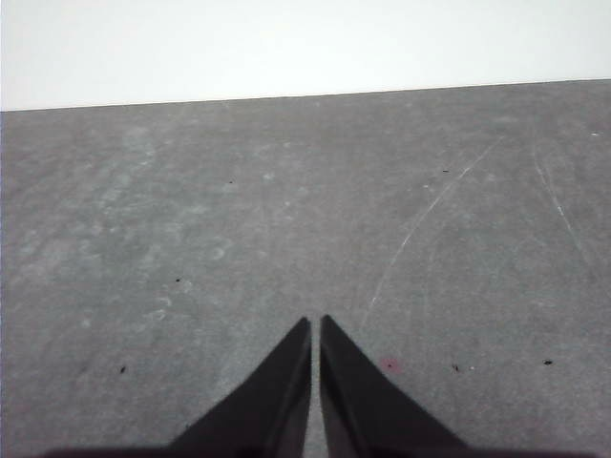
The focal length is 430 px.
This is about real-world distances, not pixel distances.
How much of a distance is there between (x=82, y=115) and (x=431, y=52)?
1.752 feet

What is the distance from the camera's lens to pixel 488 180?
43.0cm

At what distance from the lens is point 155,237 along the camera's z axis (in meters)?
0.374

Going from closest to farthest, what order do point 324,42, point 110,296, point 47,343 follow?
point 47,343 → point 110,296 → point 324,42

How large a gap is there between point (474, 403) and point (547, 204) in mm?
231

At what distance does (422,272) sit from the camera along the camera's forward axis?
318 mm

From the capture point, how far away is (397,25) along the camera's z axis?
62.5cm

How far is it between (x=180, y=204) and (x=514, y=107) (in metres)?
0.465

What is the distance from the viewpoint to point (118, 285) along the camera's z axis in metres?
0.321

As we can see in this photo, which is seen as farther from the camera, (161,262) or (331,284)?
(161,262)

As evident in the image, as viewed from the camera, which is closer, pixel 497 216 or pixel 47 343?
pixel 47 343

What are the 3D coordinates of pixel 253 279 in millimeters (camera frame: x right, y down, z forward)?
(-44, 38, 321)

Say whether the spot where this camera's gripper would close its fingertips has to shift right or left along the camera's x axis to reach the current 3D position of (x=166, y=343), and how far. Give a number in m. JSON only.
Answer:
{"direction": "left", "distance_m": 0.093}

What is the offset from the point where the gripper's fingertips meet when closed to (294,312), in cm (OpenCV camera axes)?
(-1.4, 2.8, 16.7)

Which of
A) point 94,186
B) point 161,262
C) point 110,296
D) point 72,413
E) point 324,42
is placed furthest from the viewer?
point 324,42

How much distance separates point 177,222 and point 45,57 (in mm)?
441

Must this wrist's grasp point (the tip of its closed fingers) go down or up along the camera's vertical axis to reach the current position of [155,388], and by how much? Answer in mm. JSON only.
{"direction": "down", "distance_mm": 61}

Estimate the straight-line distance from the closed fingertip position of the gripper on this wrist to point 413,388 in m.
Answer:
0.140

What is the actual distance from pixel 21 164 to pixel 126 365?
0.381 metres

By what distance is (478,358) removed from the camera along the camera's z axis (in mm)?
253

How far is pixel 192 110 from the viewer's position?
0.651 metres

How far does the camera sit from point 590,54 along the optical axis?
2.148 feet

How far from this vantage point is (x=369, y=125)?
0.566 m

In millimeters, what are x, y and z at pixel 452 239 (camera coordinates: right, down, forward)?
(113, 9, 351)

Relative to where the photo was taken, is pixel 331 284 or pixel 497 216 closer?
pixel 331 284

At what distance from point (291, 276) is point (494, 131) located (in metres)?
0.353

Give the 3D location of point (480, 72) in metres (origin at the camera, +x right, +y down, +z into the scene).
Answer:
(0.258, -0.240, 0.666)
